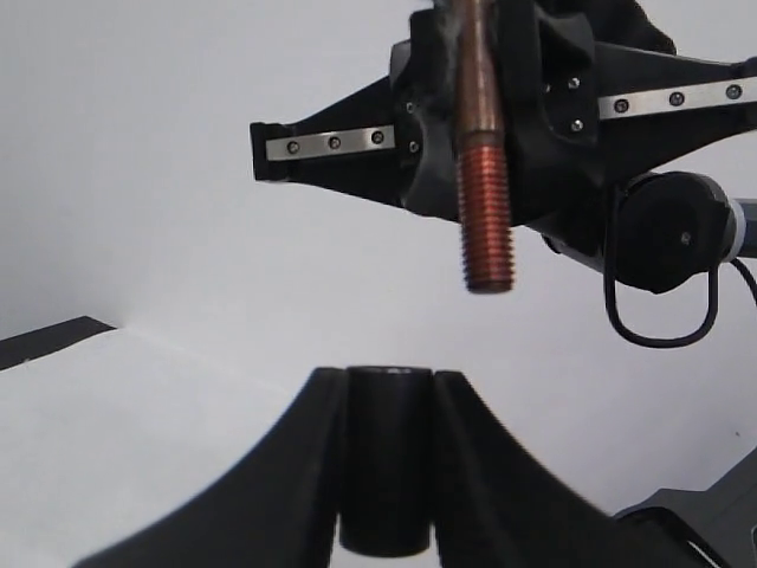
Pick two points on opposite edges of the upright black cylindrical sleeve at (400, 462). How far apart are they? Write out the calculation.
Real size ≈ 1.6 cm
Endpoints: (345, 460), (431, 464)
Apparent size = √((431 − 345)² + (464 − 460)²) = 86 px
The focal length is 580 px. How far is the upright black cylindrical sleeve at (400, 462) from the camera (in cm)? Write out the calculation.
Distance from the camera = focal length × real size / apparent size = 580 × 1.6 / 86 = 10.8 cm
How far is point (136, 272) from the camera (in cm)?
81.2
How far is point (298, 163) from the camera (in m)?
0.205
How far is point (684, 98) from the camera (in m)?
0.168
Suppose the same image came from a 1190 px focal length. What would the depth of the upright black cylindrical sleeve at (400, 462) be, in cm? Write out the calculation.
Distance from the camera = focal length × real size / apparent size = 1190 × 1.6 / 86 = 22.1 cm
